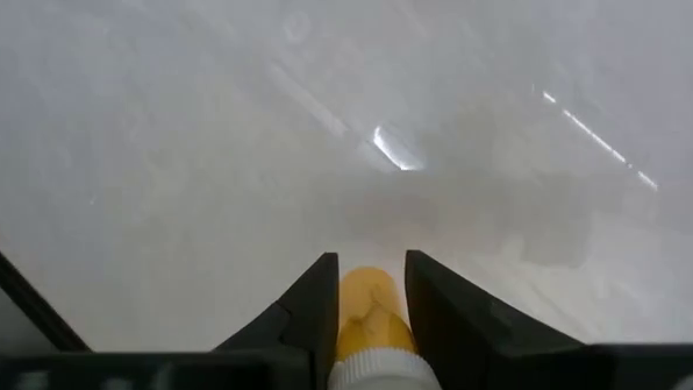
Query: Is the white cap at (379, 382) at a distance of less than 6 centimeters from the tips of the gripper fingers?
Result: Yes
